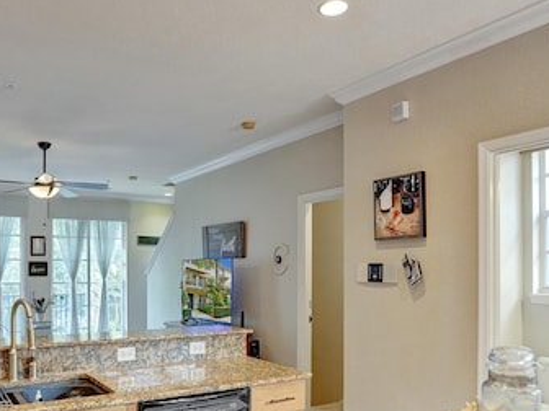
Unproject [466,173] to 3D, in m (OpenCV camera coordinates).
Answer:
(1.07, -0.16, 3.13)

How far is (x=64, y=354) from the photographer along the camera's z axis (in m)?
2.29

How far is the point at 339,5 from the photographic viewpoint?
2643 millimetres

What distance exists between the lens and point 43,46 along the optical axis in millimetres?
2746

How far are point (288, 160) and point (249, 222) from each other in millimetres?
883

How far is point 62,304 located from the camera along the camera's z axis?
7.35m

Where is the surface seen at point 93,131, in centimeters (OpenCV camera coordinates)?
(-172, -71, 446)

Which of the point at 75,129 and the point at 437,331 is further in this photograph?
the point at 75,129

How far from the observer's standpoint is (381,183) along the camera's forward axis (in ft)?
11.6

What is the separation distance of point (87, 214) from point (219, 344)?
18.3 feet

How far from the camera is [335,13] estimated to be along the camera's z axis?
273 centimetres

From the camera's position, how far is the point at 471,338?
2972 millimetres

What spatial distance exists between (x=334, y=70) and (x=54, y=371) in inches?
102

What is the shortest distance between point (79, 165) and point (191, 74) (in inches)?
123

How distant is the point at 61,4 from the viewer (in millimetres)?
2355

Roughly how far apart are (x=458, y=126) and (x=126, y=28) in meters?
2.00

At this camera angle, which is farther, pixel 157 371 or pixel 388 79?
pixel 388 79

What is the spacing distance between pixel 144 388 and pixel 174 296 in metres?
5.15

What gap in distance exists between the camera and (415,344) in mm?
3235

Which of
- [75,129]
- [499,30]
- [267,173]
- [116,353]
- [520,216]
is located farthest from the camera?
[267,173]

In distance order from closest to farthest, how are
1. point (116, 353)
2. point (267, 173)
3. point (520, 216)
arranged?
1. point (116, 353)
2. point (520, 216)
3. point (267, 173)

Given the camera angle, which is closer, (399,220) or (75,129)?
(399,220)

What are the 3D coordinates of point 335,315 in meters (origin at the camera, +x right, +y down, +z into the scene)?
(0.65, 1.25, 5.50)
